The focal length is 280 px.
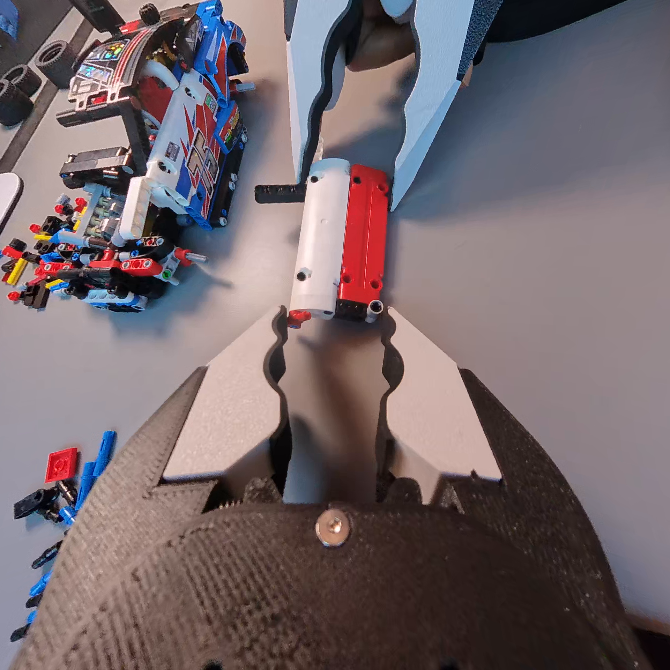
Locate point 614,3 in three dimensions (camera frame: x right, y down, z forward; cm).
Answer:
(18.7, -22.2, 18.8)

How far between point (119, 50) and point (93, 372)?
7.81 inches

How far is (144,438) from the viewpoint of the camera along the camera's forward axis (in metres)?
0.069

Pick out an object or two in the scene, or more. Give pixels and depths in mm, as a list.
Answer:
- white panel (341,239): 156 mm
- red pin (299,317): 145 mm
- grey connector (375,308): 151 mm
- red plate (61,466): 163 mm
- car (174,163): 172 mm

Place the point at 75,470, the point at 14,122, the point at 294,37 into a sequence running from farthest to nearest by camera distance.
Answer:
the point at 14,122 → the point at 75,470 → the point at 294,37

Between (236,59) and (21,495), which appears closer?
(21,495)

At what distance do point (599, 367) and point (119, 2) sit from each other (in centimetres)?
63.9

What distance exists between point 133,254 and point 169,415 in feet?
0.480

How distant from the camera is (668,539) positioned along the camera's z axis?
0.104 metres

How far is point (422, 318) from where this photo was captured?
0.151 metres

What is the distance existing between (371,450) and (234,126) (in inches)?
9.69

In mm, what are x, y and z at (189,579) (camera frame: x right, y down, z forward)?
(-23, 38, 44)

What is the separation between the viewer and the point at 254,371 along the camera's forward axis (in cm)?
9.1

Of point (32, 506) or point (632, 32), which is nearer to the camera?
point (32, 506)

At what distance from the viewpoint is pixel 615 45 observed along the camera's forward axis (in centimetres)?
17.9

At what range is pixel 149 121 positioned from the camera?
177 millimetres

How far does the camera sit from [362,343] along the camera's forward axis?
154mm

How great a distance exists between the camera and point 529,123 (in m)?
0.175
